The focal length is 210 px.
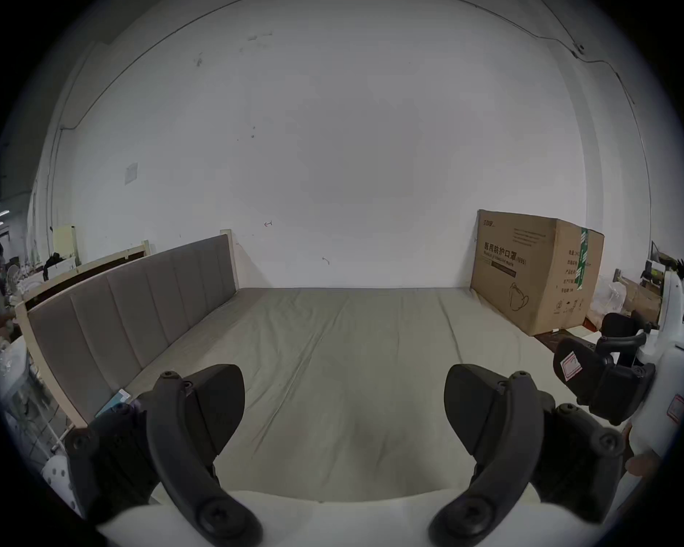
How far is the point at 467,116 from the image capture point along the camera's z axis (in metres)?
0.863

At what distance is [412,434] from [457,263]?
107.4 cm

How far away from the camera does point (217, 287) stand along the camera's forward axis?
98.1 cm

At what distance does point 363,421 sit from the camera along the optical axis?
0.392 m

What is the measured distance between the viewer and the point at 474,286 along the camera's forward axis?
3.753ft

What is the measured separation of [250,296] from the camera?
1.106 m

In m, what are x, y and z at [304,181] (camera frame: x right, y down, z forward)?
(-0.210, -0.511, 1.058)

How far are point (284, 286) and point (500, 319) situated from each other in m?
1.204

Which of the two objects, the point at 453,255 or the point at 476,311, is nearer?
the point at 476,311

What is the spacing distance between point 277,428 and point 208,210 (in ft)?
4.209

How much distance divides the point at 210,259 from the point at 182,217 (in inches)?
22.37

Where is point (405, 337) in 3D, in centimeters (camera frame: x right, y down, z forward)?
(23.5, 23.5, 71.6)

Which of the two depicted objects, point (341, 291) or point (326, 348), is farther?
point (341, 291)

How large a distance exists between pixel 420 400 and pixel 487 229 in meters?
1.022

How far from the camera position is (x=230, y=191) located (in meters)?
1.079

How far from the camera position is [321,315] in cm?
89.2

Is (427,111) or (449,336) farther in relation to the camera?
(427,111)

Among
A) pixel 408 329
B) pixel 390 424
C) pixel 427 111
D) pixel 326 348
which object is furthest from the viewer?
pixel 427 111

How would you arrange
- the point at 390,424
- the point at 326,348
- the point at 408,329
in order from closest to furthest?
the point at 390,424 → the point at 326,348 → the point at 408,329

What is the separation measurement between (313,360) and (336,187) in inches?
34.29

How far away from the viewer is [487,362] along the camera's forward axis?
527 millimetres

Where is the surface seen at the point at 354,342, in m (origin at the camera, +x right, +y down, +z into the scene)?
(0.044, 0.241, 0.697)

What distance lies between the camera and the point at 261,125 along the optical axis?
37.61 inches
